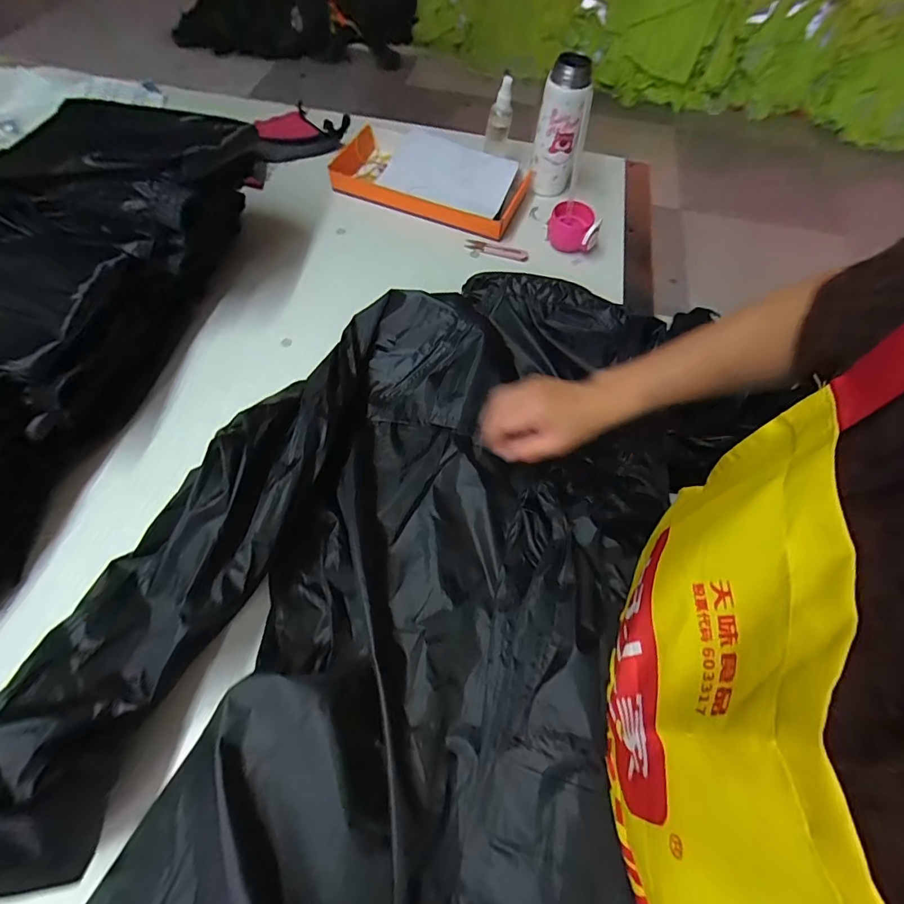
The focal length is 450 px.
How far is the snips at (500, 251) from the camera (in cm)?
72.6
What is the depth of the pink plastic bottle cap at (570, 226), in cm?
71.9
